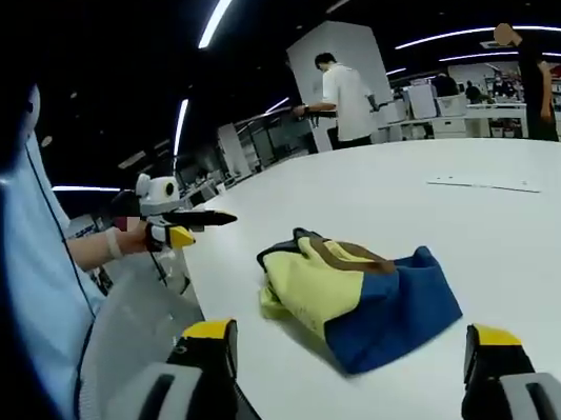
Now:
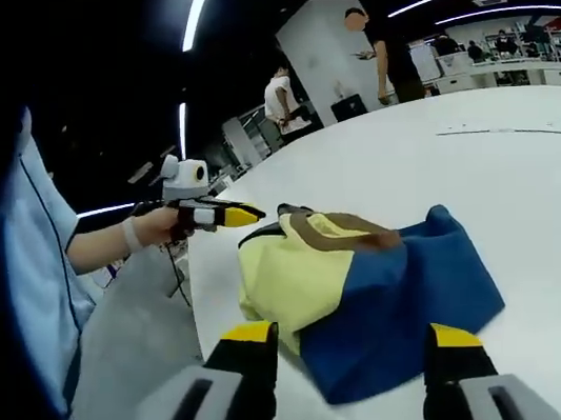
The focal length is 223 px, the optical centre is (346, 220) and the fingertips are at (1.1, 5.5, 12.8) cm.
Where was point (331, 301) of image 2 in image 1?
[349, 304]
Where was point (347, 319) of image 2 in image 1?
[360, 317]
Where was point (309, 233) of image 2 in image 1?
[328, 255]
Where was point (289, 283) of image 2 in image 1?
[316, 290]
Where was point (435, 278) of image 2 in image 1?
[417, 295]
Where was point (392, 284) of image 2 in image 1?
[390, 297]
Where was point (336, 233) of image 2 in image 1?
[348, 258]
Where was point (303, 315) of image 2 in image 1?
[329, 312]
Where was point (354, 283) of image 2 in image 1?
[366, 294]
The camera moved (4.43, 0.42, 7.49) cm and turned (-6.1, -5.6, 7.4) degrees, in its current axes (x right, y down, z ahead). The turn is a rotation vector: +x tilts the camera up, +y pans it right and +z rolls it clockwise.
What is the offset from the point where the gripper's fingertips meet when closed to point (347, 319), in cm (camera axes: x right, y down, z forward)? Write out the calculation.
In image 1: (360, 317)
Lens distortion: small
Corrected for the turn = (360, 317) rotated by (6.1, 5.6, -7.4) degrees = (392, 287)
Parallax in x = 392 - 347 = 45 px
Pixels from centre = 392 - 346 = 46 px
Depth = (focal length * move right - pixels from centre * move ahead) / parallax = (223 * 4.43 - 46 * 7.49) / 45 = (987.89 - 344.54) / 45 = 643.35 / 45 = 14.3 cm
Right of the camera ≈ 0.1 cm
Down from the camera ≈ 6.8 cm
Offset = (right, down, depth) - fingertips = (0.1, 6.8, 14.3) - (1.1, 5.5, 12.8) = (-1.0, 1.3, 1.5) cm
Would closing now pinch that exact spot? no
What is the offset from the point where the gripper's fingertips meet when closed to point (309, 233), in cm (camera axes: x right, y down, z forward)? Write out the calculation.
In image 1: (328, 255)
Lens distortion: small
Corrected for the turn = (328, 255) rotated by (6.1, 5.6, -7.4) degrees = (353, 232)
Parallax in x = 353 - 309 = 44 px
Pixels from centre = 353 - 346 = 7 px
Depth = (focal length * move right - pixels from centre * move ahead) / parallax = (223 * 4.43 - 7 * 7.49) / 44 = (987.89 - 52.43) / 44 = 935.46 / 44 = 21.3 cm
Right of the camera = (x - centre x) * depth / focal length = (309 - 346) * 21.3 / 223 = -3.5 cm
Down from the camera = (y - centre y) * depth / focal length = (233 - 220) * 21.3 / 223 = 1.2 cm
Offset = (right, down, depth) - fingertips = (-3.5, 1.2, 21.3) - (1.1, 5.5, 12.8) = (-4.6, -4.3, 8.5) cm
Would closing now pinch that exact spot? no
